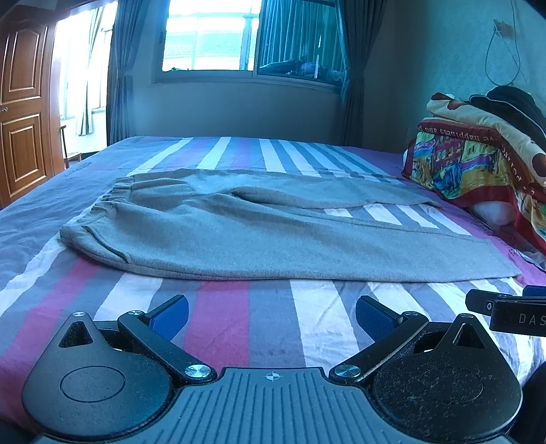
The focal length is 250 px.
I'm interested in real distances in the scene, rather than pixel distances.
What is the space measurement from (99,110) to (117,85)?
1720 millimetres

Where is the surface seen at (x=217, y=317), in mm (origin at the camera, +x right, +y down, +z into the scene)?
(-55, 84, 247)

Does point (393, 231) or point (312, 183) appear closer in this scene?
point (393, 231)

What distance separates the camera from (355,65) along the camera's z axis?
1.72 m

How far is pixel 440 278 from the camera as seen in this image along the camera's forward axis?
33.6 cm

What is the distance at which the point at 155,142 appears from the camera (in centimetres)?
110.0

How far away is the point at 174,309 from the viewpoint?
112 millimetres

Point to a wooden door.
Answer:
[20,113]

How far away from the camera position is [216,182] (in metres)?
0.59

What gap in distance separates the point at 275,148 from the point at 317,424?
1121 mm

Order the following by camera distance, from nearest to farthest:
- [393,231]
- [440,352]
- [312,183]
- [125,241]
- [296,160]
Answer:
[440,352]
[125,241]
[393,231]
[312,183]
[296,160]

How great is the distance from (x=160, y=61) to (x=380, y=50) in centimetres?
190.2

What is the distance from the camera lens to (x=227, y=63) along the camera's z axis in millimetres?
1840

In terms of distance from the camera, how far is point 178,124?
1818mm

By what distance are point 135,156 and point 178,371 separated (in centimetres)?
98.9

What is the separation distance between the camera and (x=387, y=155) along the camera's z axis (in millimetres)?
1265

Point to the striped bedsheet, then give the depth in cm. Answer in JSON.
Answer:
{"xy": [266, 318], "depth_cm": 25.2}

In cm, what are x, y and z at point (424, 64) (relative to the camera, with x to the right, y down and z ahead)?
(118.7, -133.8, 137.0)

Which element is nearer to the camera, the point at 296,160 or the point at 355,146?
the point at 296,160
